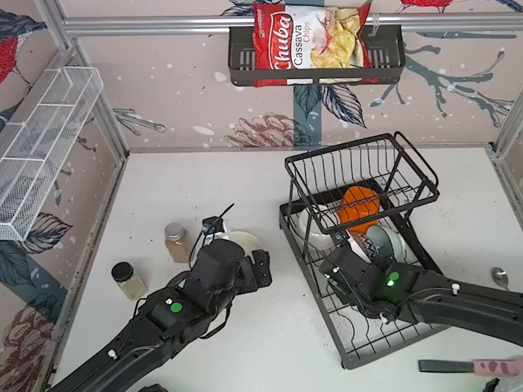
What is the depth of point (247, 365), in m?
0.847
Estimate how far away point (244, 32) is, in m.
0.922
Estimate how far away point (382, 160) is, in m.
0.905
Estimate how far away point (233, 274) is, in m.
0.616
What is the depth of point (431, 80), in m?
1.107
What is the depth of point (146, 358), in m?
0.499
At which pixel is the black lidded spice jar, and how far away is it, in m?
(122, 271), 0.865 m
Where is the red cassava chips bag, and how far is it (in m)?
(284, 35), 0.878 m
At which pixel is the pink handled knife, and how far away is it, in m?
(499, 366), 0.799 m
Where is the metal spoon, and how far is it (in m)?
(500, 275), 0.945 m
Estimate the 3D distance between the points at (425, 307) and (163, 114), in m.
0.929
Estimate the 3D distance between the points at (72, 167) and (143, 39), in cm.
37.8
